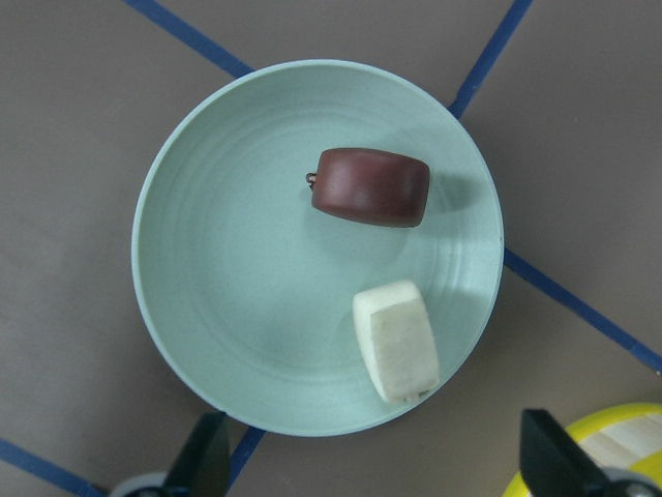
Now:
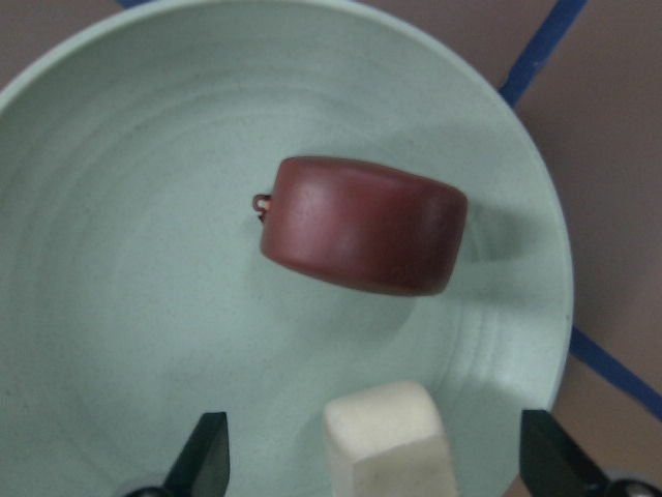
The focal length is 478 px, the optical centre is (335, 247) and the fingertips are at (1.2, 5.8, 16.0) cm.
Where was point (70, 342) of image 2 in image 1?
[205, 265]
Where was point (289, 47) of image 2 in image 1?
[322, 89]
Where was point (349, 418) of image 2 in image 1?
[367, 295]
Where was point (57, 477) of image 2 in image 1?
[200, 344]
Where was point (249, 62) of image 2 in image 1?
[300, 99]
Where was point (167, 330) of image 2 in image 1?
[258, 257]
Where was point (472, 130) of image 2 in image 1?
[432, 129]
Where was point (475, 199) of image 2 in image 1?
[440, 172]
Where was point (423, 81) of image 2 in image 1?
[400, 102]
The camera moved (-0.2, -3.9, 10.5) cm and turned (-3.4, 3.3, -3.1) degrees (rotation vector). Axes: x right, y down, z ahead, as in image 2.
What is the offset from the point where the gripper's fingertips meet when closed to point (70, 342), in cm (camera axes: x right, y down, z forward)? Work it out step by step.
Match in image 1: (205, 265)
Lens distortion: small
Corrected for the turn = (205, 265) rotated by (3.4, -3.3, 3.1) degrees = (175, 229)
Parallax in y = 229 - 342 = -113 px
Pixels from centre = 229 - 247 = -18 px
Depth = (focal length × move down - pixels from centre × move ahead) / parallax = (478 × (-3.9) - (-18) × 10.5) / (-113) = (-1864.2 - (-189)) / (-113) = -1675.2 / (-113) = 14.8 cm
Right of the camera = (x - centre x) × depth / focal length = (70 - 335) × 14.8 / 478 = -8.2 cm
Down from the camera = (y - centre y) × depth / focal length = (342 - 247) × 14.8 / 478 = 2.9 cm
From the fingertips = (right, down, depth) - fingertips = (-8.2, 2.9, 14.8) - (1.2, 5.8, 16.0) = (-9.4, -2.9, -1.2) cm
Between the fingers? no
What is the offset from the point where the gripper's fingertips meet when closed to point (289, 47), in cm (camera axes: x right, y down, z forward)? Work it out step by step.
Match in image 1: (322, 89)
Lens distortion: small, but the parallax is too slight for a reliable depth
Depth by eye ≈ 14.2 cm
Right of the camera = (x - centre x) × depth / focal length = (289 - 335) × 14.2 / 478 = -1.4 cm
Down from the camera = (y - centre y) × depth / focal length = (47 - 247) × 14.2 / 478 = -5.9 cm
From the fingertips = (right, down, depth) - fingertips = (-1.4, -5.9, 14.2) - (1.2, 5.8, 16.0) = (-2.6, -11.7, -1.8) cm
Between the fingers? no
